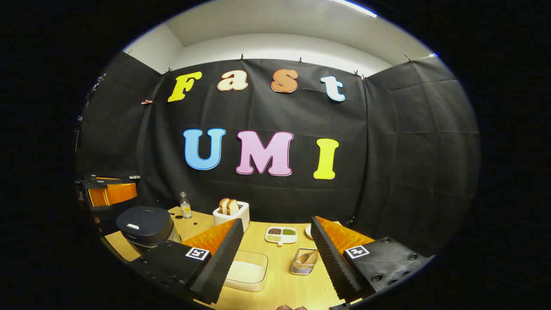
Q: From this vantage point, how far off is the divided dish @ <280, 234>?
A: It's 0.603 meters away.
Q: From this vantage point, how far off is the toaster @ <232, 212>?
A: It's 0.561 meters away.
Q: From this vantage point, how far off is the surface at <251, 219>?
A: It's 0.842 meters away.
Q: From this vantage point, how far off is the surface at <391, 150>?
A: It's 0.745 meters away.
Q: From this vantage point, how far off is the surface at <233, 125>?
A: It's 0.854 meters away.
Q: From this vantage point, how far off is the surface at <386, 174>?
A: It's 0.749 meters away.
